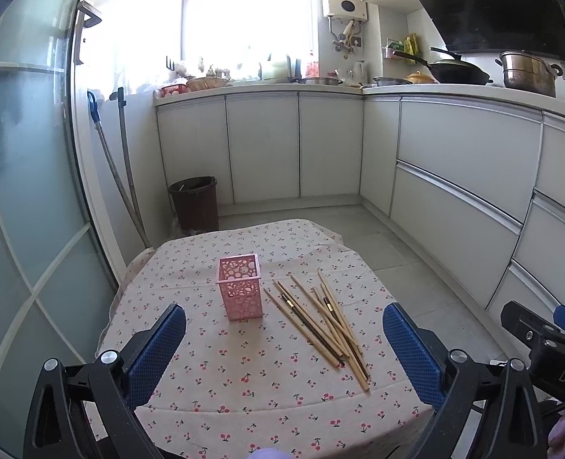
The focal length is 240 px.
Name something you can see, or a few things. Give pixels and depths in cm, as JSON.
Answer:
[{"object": "cherry-print cloth", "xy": [247, 375], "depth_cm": 32.8}]

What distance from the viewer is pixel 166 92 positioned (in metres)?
1.16

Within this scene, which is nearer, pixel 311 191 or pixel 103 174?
pixel 103 174

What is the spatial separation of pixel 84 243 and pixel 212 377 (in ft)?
1.34

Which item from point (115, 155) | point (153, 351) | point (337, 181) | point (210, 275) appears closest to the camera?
point (153, 351)

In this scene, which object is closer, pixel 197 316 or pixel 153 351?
pixel 153 351

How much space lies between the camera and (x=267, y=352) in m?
0.37

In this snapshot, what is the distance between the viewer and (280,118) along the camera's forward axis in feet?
4.17

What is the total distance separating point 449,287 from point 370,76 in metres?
1.63

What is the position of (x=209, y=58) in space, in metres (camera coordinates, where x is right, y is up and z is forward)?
(-0.592, 1.395, 1.546)

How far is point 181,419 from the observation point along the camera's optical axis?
24.8 centimetres

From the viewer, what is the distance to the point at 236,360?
1.161ft

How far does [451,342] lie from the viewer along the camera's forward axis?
58.8cm

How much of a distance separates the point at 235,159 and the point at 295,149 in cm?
34.9

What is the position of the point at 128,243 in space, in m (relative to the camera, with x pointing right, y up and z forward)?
(-0.586, -0.048, 0.788)

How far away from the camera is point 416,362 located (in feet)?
0.24

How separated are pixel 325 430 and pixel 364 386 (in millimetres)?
91

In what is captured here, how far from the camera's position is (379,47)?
52.32 inches
